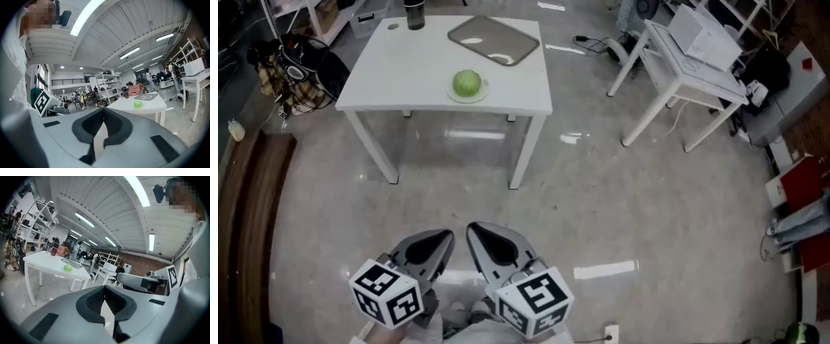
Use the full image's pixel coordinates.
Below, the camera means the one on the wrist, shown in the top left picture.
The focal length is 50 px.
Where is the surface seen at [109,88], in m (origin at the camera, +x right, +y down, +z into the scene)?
(0.278, 0.282, 2.714)

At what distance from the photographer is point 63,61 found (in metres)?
1.77

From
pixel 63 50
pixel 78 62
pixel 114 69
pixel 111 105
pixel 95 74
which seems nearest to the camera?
pixel 111 105

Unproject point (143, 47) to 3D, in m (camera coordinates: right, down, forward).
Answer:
(2.529, -2.322, 2.274)

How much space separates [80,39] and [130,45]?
218.4cm

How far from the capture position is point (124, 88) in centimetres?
99.7

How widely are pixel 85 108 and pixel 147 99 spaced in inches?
120.12

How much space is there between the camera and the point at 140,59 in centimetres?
387.3

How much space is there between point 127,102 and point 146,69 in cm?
302.2

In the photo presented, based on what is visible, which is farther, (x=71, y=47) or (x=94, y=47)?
(x=94, y=47)

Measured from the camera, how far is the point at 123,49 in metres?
2.19

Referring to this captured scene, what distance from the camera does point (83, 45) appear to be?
5.461ft

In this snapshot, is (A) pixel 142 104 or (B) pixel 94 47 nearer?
(A) pixel 142 104

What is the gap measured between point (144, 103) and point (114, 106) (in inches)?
17.19

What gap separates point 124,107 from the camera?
0.58 metres

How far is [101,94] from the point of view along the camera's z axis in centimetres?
278.1

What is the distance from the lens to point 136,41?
5.464ft
